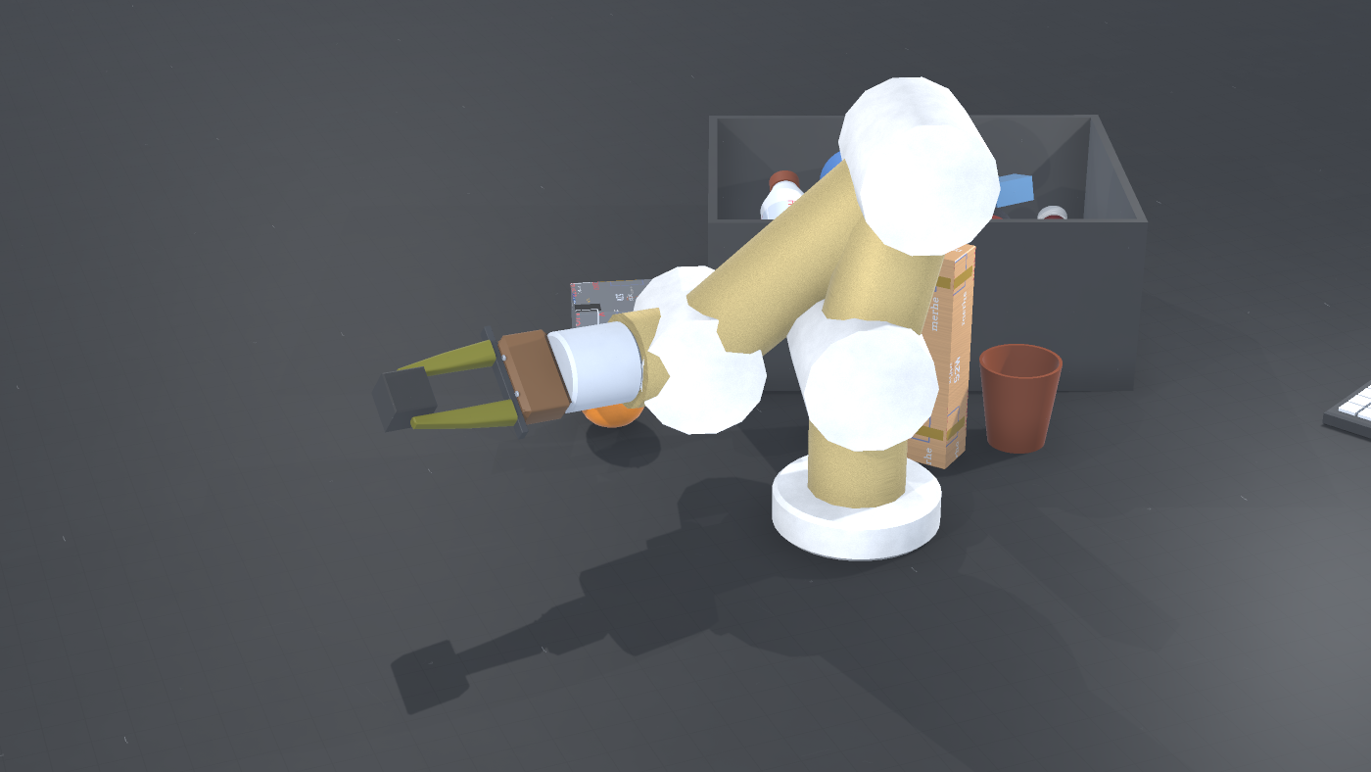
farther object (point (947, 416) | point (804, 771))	Point (947, 416).
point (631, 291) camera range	2.19 m.
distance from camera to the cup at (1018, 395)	1.98 m.
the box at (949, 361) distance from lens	1.94 m.
